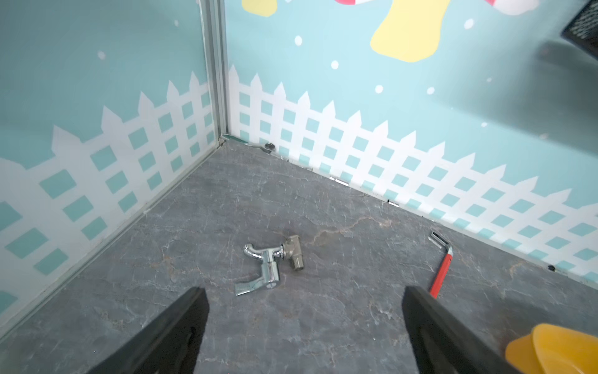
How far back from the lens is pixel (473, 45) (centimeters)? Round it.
33 centimeters.

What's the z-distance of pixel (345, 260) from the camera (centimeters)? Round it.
38 centimeters.

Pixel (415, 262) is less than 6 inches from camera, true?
No.

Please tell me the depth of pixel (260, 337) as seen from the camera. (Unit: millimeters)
279 millimeters.

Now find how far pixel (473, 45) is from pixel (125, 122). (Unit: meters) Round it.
0.56 meters.

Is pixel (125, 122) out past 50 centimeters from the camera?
No.

